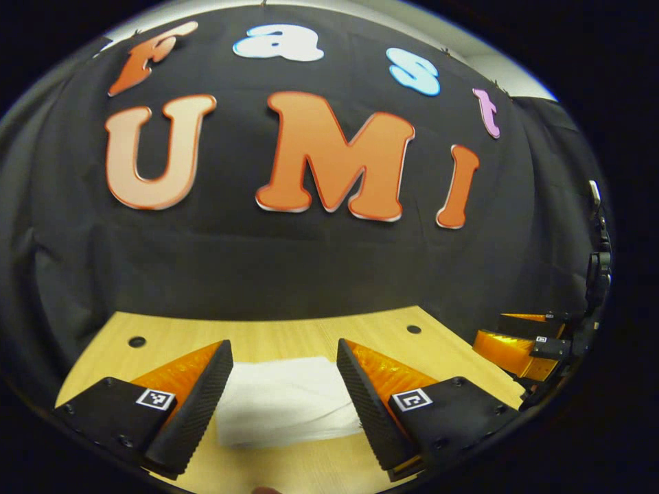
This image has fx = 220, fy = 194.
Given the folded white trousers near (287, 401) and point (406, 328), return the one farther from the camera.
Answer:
point (406, 328)
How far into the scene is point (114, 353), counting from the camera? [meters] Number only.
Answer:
0.282
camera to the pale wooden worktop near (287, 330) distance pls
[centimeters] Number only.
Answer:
63.1
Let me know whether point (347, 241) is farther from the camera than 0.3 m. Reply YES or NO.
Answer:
YES
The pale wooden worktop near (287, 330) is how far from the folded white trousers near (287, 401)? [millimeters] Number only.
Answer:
308
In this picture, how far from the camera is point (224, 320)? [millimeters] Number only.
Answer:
573
